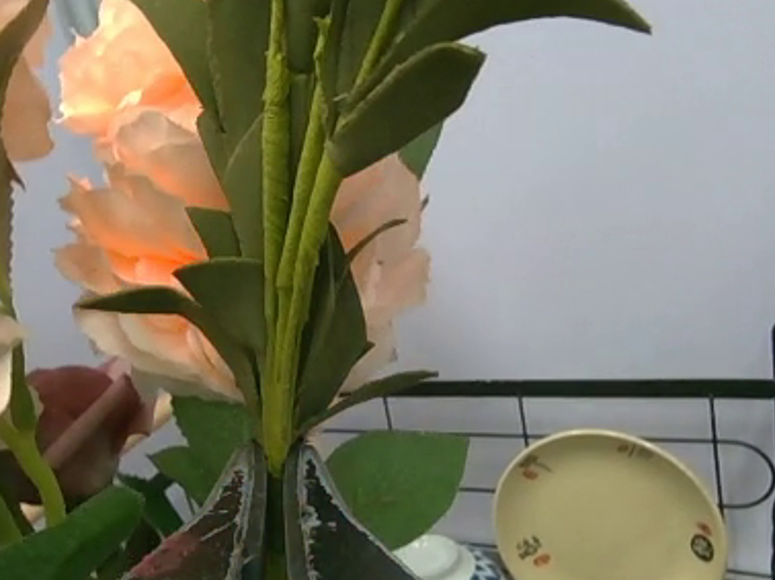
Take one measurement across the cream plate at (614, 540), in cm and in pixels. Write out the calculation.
Real size: about 15.1 cm
Edge pixels: (495, 529), (724, 529)
Size in pixels = 724 - 495 = 229 px
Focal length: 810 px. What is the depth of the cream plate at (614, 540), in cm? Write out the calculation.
Depth = focal length * real size / size in pixels = 810 * 15.1 / 229 = 53.4 cm
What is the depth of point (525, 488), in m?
0.572
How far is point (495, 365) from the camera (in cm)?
64.5
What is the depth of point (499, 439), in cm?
64.0
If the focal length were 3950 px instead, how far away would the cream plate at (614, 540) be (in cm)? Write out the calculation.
Depth = focal length * real size / size in pixels = 3950 * 15.1 / 229 = 260.5 cm
